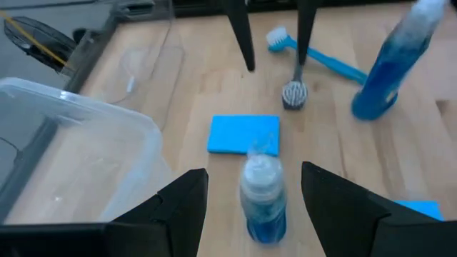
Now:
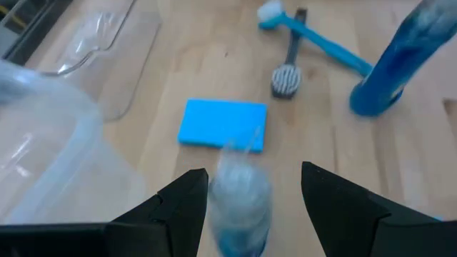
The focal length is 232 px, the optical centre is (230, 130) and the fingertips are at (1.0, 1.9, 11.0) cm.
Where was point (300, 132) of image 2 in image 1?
[310, 137]
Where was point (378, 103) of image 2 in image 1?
[375, 108]
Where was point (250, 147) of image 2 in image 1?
[267, 152]
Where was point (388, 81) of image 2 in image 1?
[379, 89]
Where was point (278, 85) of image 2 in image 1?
[288, 99]
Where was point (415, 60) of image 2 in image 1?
[399, 71]
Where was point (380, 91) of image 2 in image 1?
[375, 98]
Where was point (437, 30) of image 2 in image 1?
[410, 47]
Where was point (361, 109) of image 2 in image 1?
[361, 114]
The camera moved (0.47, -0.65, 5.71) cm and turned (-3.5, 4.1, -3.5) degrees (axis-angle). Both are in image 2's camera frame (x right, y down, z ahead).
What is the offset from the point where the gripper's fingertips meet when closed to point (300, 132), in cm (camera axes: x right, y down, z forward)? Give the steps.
In image 1: (310, 137)
Lens distortion: small
Without the rotation = (310, 137) rotated by (3.5, -4.1, 3.5) degrees = (292, 127)
Parallax in x = 292 - 300 = -8 px, too small to triangulate
Depth ~ 28.7 cm
Right of the camera = (x - centre x) * depth / focal length = (300 - 230) * 28.7 / 232 = 8.7 cm
Down from the camera = (y - centre y) * depth / focal length = (132 - 130) * 28.7 / 232 = 0.2 cm
From the fingertips = (right, down, depth) - fingertips = (8.7, 0.2, 28.7) - (1.0, 1.9, 11.0) = (7.7, -1.7, 17.7) cm
Would closing now pinch that exact spot? no
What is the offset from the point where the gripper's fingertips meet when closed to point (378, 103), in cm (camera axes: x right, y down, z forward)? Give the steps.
In image 1: (375, 108)
Lens distortion: small
Without the rotation = (375, 108) rotated by (3.5, -4.1, 3.5) degrees = (355, 103)
Parallax in x = 355 - 378 = -23 px
Pixels from centre = 355 - 230 = 125 px
Depth = (focal length * move right - pixels from centre * move ahead) / parallax = (232 * 0.47 - 125 * 5.71) / (-23) = (109.04 - 713.75) / (-23) = -604.71 / (-23) = 26.3 cm
Right of the camera ~ 16.9 cm
Down from the camera ~ -3.2 cm
From the fingertips = (right, down, depth) - fingertips = (16.9, -3.2, 26.3) - (1.0, 1.9, 11.0) = (15.9, -5.1, 15.3) cm
Would closing now pinch that exact spot? no
